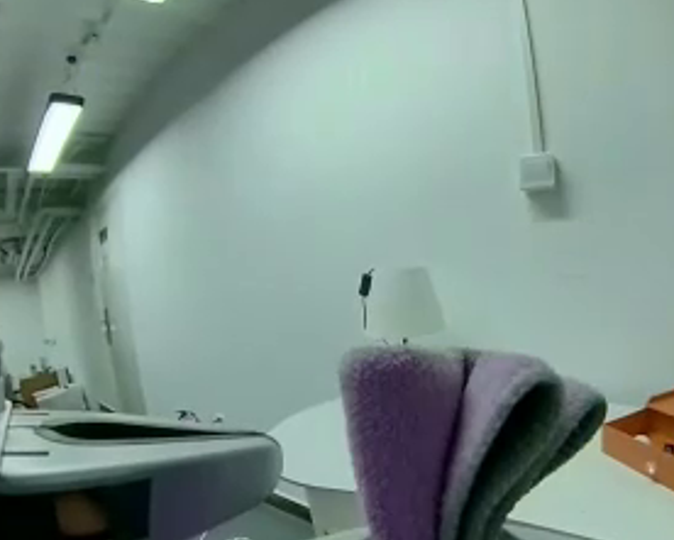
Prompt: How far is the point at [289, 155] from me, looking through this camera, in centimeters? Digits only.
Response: 149.4

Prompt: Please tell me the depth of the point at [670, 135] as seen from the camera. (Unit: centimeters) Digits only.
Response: 62.3

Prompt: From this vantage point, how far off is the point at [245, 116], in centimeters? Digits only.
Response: 171.7

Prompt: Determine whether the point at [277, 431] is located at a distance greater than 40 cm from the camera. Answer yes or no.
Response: Yes

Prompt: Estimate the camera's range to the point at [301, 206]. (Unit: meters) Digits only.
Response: 1.445

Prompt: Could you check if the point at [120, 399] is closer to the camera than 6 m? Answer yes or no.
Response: Yes

